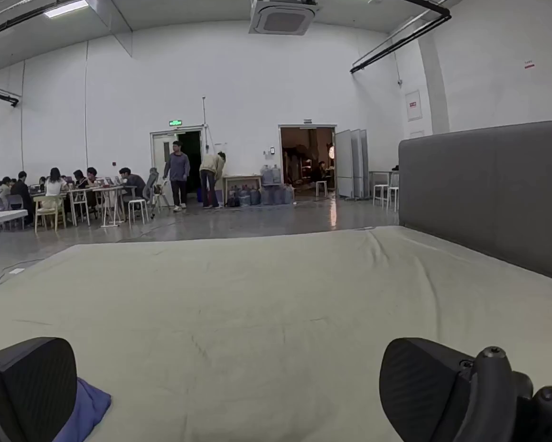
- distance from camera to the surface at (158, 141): 6.59 m
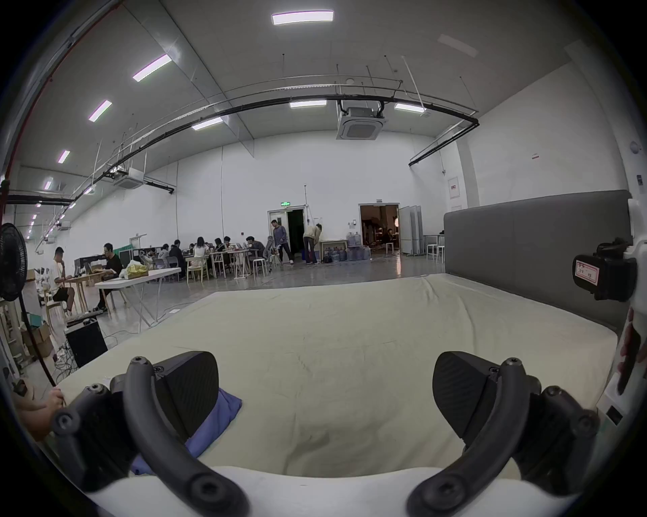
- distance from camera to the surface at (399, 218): 7.07 m
